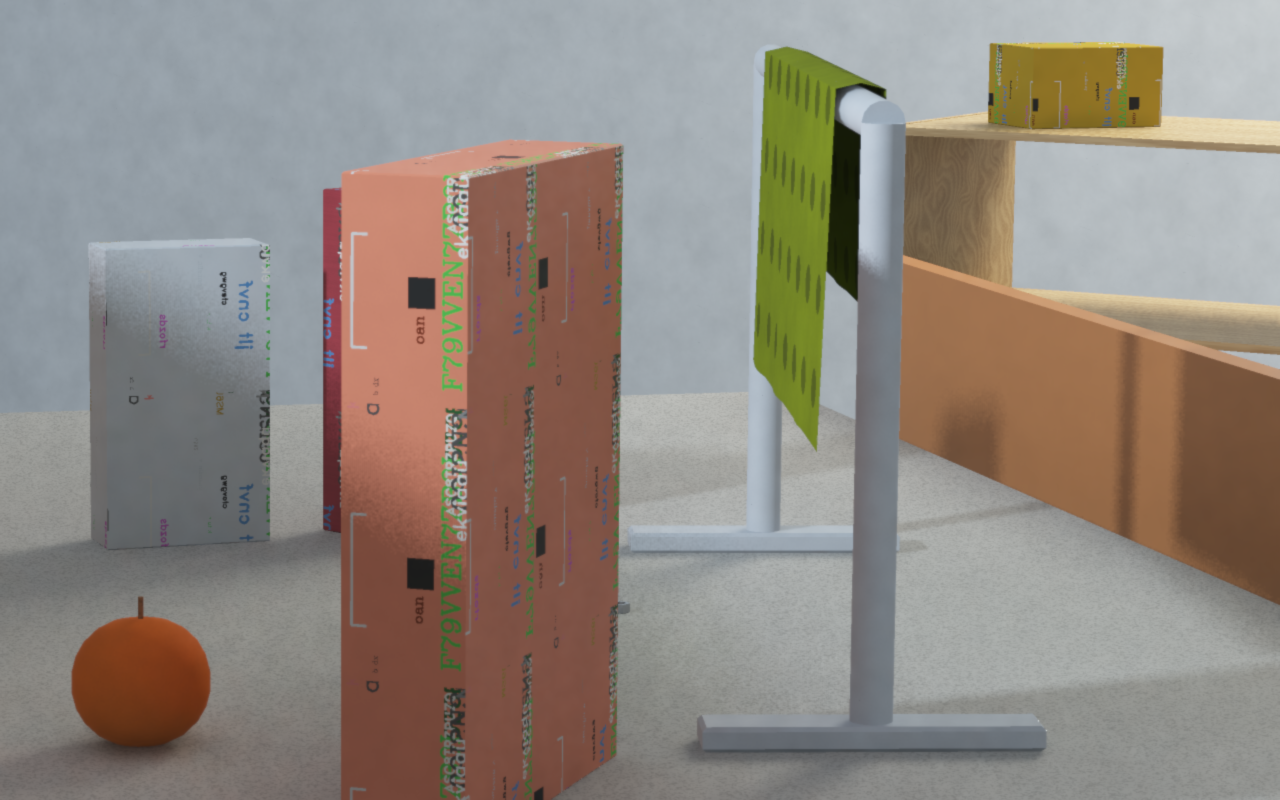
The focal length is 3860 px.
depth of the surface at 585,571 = 1.72 metres
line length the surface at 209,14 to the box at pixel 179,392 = 3.50 metres
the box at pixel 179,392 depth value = 2.28 metres
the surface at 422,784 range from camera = 1.59 metres
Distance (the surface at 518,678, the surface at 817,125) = 0.40 metres
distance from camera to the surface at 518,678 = 1.64 metres
